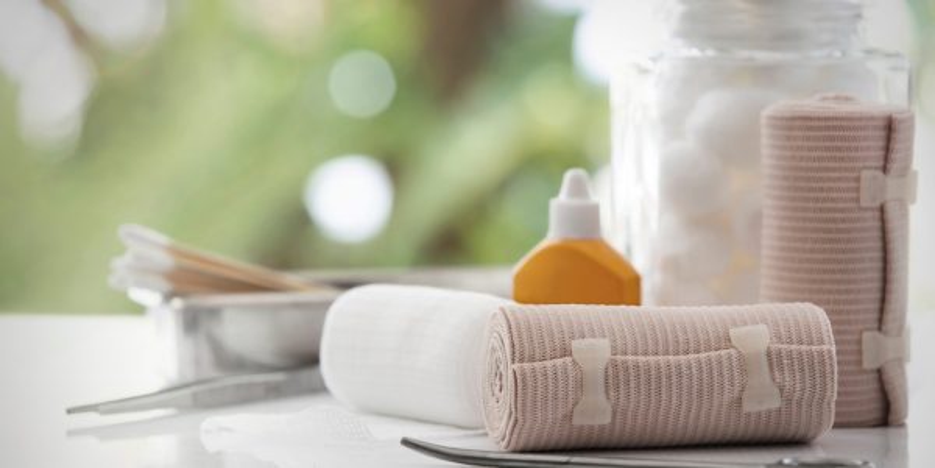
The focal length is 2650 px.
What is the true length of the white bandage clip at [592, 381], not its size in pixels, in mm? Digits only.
26
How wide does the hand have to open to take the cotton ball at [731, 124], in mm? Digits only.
25
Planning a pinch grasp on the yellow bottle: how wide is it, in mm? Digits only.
44
